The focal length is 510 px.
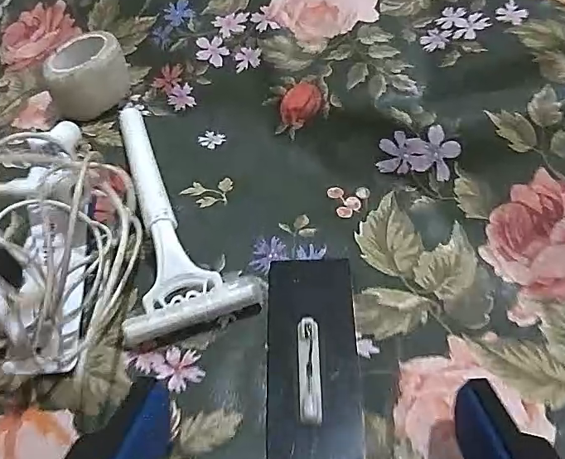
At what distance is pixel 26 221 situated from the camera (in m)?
0.17

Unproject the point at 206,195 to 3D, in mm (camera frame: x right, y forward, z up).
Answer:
(-26, 176, 12)

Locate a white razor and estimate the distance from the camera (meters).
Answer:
(174, 252), 0.146 meters

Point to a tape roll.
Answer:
[87, 75]

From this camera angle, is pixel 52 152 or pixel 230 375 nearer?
pixel 230 375

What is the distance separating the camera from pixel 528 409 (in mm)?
122

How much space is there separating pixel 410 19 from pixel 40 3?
0.20 m

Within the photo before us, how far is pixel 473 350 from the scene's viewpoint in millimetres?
136

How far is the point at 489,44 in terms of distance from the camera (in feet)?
0.56

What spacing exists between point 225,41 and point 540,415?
0.19 m

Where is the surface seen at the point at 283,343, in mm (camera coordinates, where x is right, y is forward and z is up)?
(0, 138, -31)

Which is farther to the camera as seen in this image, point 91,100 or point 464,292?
point 91,100

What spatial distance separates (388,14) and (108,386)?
173 mm

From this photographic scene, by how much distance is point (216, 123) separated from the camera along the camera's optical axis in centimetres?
20.1

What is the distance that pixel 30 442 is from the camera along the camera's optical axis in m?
0.12

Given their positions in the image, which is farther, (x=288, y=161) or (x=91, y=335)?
(x=288, y=161)

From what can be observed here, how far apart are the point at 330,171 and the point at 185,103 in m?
0.07

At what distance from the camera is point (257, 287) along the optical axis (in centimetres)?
14.6

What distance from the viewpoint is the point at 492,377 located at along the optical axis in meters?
0.13
